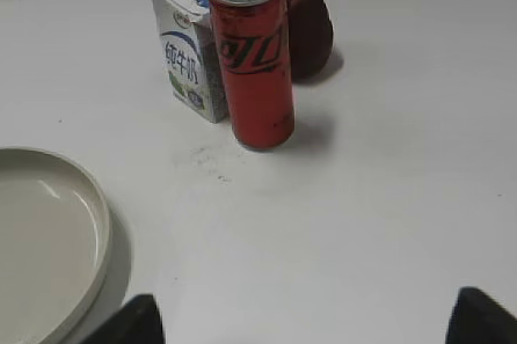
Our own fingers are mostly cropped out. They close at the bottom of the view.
Operator: How far should the hand move laterally to line up with the plate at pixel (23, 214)? (Unit: meters) Reply in plain English.
Robot: The arm's lateral step to align the jaws with the plate is 0.220 m left.
Operator: If we only count the gripper's forward direction, how far is the plate from the fingertips? (Unit: meters) Reply in plain English.
Robot: Counting only the direction the gripper points, the plate is ahead of the jaw tips by 0.324 m.
